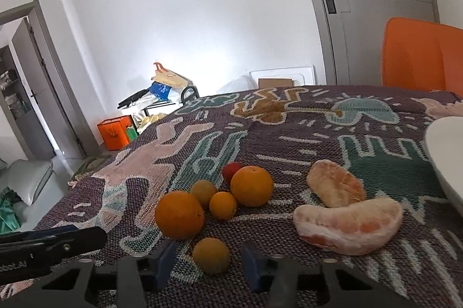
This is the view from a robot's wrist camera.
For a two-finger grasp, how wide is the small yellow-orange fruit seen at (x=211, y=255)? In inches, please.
Around 1.1 in, I'd say.
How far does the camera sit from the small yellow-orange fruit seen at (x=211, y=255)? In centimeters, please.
16.4 cm or so.
